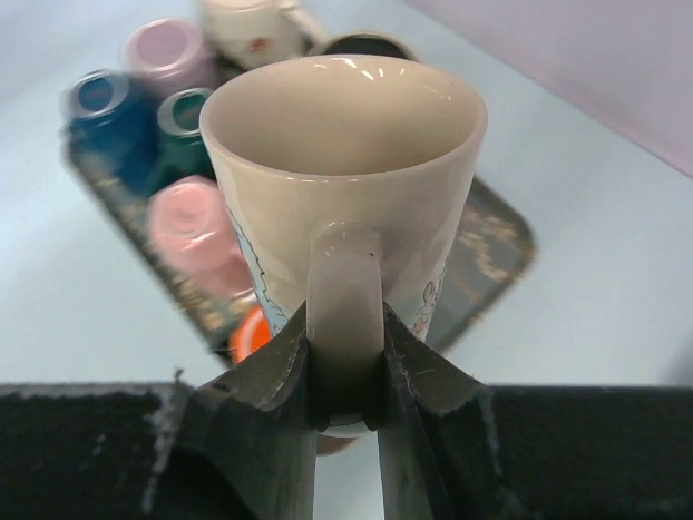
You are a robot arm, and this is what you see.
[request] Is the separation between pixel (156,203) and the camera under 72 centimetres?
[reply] yep
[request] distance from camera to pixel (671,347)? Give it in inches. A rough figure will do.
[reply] about 16 inches
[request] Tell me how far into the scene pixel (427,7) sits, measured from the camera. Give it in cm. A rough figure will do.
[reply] about 55 centimetres
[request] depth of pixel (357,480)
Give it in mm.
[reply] about 362 millimetres
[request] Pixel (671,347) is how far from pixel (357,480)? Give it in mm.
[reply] about 311 millimetres
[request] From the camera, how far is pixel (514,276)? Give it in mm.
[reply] about 421 millimetres
